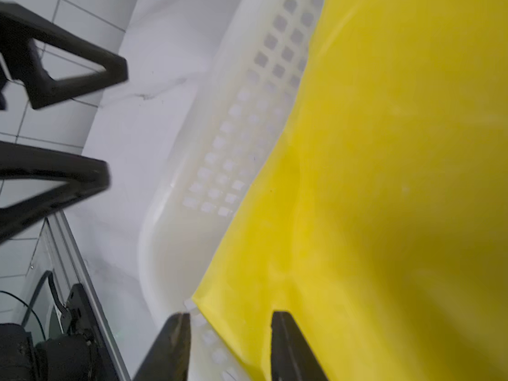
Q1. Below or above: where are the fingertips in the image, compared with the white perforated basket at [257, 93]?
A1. below

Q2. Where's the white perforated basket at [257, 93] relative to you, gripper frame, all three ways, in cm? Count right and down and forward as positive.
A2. [+1.5, -3.5, +12.4]

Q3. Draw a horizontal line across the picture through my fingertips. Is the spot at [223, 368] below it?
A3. yes

